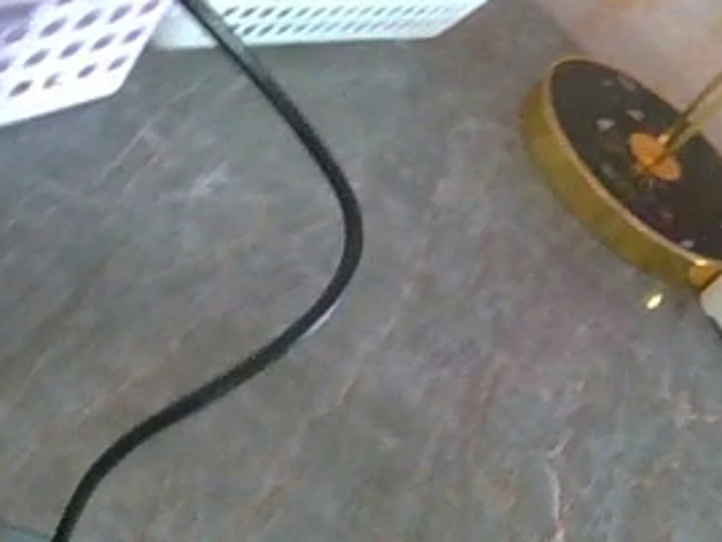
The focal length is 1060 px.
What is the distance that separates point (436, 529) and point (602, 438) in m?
0.110

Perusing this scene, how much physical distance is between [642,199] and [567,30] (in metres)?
0.207

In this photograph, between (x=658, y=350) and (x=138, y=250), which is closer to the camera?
(x=138, y=250)

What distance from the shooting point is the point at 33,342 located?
0.328 metres

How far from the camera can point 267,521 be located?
0.331 metres

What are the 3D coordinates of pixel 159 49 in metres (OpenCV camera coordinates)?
(-0.085, -0.094, 0.448)

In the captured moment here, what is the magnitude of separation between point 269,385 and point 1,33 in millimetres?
143

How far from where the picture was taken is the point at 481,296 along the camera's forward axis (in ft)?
1.503

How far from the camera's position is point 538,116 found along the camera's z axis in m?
0.560

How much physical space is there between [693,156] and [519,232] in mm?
168

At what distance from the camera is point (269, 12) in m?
0.441

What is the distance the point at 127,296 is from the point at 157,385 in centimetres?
3.5

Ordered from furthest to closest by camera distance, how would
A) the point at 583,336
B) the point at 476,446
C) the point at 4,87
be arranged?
the point at 583,336
the point at 476,446
the point at 4,87

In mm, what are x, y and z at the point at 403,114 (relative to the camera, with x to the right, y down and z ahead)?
(21, -77, 517)

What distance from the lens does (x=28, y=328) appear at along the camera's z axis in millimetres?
329

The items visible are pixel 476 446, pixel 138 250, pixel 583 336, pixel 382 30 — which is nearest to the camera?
pixel 138 250

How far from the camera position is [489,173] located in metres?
0.524

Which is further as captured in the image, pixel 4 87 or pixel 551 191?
pixel 551 191

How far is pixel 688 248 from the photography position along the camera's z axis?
0.542m

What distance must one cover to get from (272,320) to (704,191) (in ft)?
1.026

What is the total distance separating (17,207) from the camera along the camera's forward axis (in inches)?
13.98

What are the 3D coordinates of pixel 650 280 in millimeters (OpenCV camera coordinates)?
(149, 5, 540)

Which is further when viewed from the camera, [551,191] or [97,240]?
[551,191]
